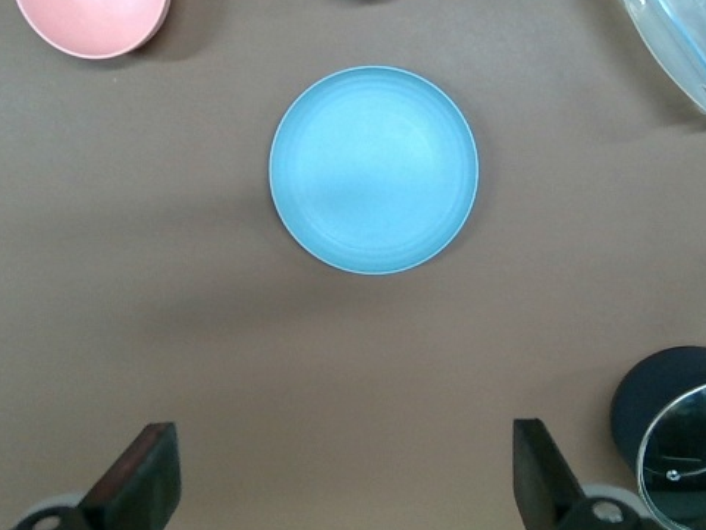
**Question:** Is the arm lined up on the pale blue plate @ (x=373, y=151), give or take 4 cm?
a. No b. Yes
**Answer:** a

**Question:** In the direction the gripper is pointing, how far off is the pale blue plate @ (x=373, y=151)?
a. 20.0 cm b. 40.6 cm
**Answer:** b

